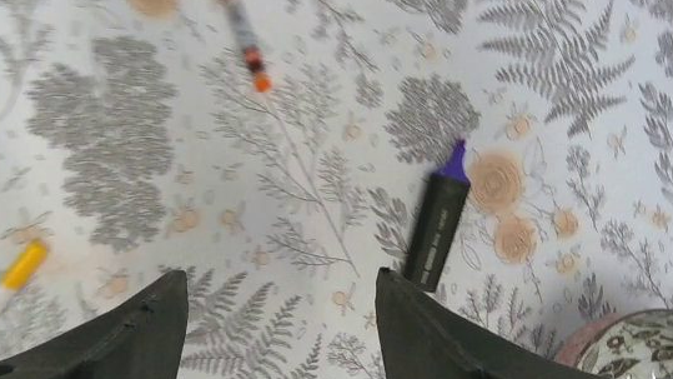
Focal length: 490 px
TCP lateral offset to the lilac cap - right 106 millimetres
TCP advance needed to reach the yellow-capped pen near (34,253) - 90 millimetres
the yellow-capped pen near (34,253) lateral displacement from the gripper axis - left 150 millimetres
